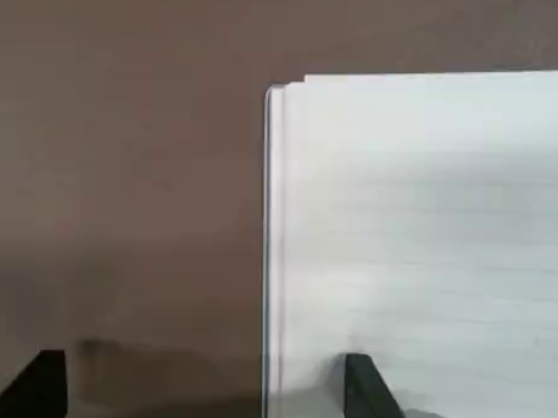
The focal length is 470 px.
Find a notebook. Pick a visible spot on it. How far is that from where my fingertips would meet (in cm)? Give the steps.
Where the fingertips would meet: pixel (207, 358), depth ~ 15.6 cm
Notebook: pixel (442, 207), depth ~ 13.9 cm
Ahead = object depth - fingertip depth = 13.9 - 15.6 = -1.7 cm
Right of the fingertips ~ 7.0 cm
Down from the fingertips ~ -5.0 cm
Straight-line distance = sqrt(ahead**2 + right**2 + down**2) = sqrt((-1.7)**2 + 7.0**2 + (-5.0)**2) = 8.8 cm
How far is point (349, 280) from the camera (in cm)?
14.3
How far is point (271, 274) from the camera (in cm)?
14.8
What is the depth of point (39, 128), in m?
0.157
